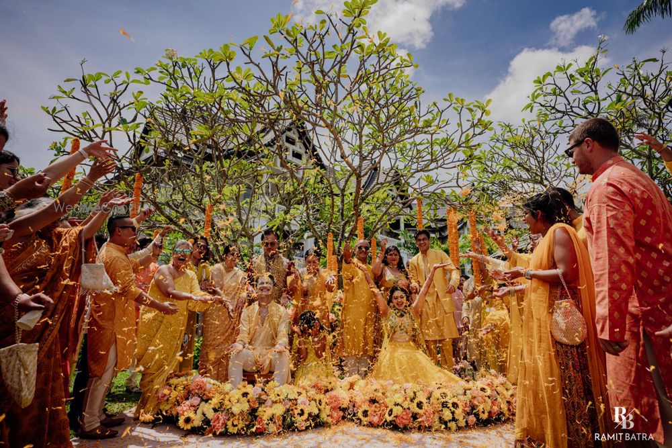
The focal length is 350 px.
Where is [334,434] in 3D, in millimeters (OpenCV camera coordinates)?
(-11, 2210, 3674)

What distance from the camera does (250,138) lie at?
23.8ft

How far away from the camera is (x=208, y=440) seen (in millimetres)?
3598

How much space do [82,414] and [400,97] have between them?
6.89 meters

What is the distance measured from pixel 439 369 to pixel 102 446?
380 centimetres

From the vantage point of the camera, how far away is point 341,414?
4.01 metres

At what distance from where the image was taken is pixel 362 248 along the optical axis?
6.04 metres

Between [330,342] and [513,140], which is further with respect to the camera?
[513,140]

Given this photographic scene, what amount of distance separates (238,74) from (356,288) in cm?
409

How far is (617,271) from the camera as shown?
1930mm

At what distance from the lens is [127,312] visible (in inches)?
161

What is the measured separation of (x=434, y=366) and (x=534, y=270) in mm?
2343

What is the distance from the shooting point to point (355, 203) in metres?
7.15

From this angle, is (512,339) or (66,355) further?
(512,339)

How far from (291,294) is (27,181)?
13.4 feet

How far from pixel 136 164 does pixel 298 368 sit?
475 centimetres

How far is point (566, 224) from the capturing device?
2865mm

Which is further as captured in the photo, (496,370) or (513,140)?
(513,140)

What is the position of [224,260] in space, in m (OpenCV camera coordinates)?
(-1.90, 0.63, 5.99)

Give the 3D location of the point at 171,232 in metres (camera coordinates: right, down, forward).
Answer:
(-5.13, 0.27, 10.96)

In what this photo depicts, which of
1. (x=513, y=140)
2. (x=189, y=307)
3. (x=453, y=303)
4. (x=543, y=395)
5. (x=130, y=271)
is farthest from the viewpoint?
(x=513, y=140)

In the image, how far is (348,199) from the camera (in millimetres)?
10328

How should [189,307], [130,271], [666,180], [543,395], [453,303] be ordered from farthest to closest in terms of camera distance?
[666,180] → [453,303] → [189,307] → [130,271] → [543,395]
